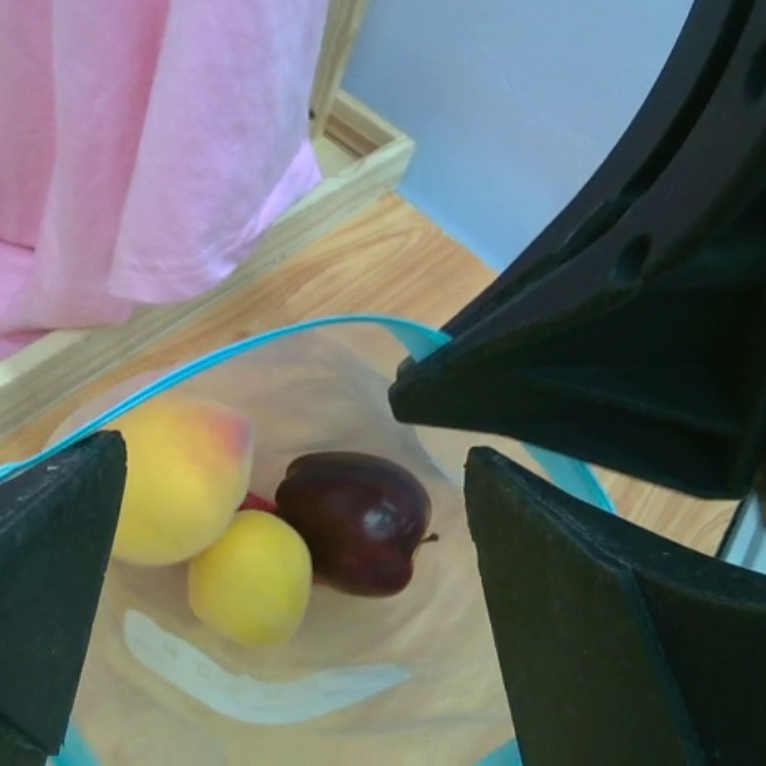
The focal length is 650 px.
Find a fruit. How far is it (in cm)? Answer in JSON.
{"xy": [250, 579], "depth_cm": 28.9}
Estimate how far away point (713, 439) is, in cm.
13.9
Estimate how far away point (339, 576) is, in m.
0.315
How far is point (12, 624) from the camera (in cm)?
9.2
